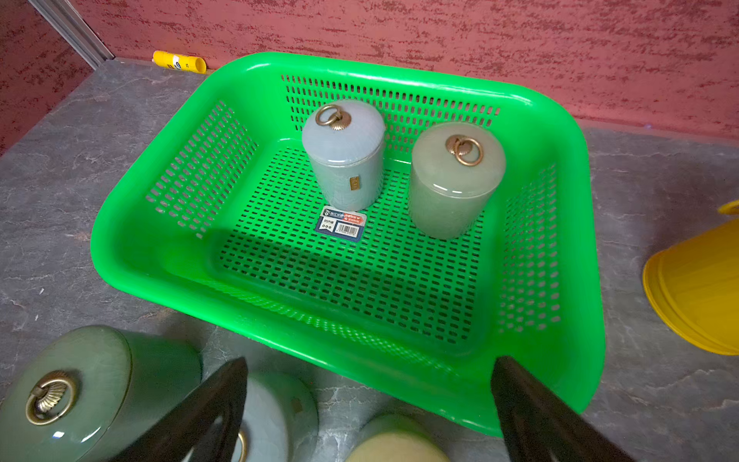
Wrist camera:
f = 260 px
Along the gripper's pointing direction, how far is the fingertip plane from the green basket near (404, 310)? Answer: 5.3 inches
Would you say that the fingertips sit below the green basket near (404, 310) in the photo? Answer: yes
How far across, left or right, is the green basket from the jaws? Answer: right by 1.5 inches
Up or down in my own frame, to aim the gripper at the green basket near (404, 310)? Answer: down
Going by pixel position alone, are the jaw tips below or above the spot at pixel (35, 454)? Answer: above
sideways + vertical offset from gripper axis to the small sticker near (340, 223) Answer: left by 1.2 inches, down by 1.8 inches
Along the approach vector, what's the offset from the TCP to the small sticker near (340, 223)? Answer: 8.2 inches
